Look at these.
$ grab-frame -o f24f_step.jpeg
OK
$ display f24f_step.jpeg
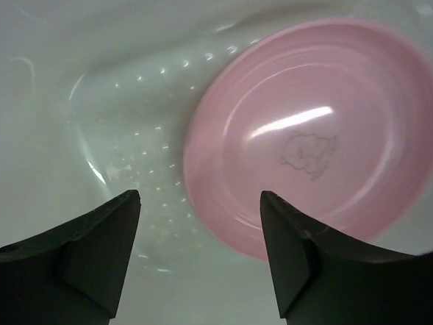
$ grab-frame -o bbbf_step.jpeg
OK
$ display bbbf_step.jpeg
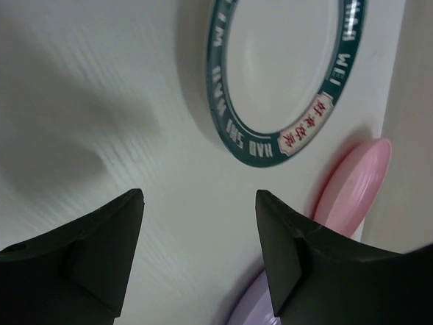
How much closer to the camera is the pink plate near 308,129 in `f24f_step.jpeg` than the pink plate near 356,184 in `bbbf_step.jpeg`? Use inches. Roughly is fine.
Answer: 9 in
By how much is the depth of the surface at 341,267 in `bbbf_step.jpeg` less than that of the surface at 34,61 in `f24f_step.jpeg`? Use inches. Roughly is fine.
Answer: 6 in
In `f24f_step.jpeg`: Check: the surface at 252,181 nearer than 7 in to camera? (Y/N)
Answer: N
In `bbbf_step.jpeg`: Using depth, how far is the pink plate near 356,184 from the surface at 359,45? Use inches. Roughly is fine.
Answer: 10 in
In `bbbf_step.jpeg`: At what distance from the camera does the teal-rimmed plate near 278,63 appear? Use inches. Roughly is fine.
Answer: 9 in
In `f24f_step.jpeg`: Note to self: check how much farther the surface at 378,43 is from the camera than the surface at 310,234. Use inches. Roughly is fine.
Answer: 5 in
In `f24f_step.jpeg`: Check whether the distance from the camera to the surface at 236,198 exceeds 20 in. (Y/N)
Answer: N
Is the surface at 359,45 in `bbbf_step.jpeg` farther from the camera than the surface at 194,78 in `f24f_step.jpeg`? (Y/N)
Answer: Y
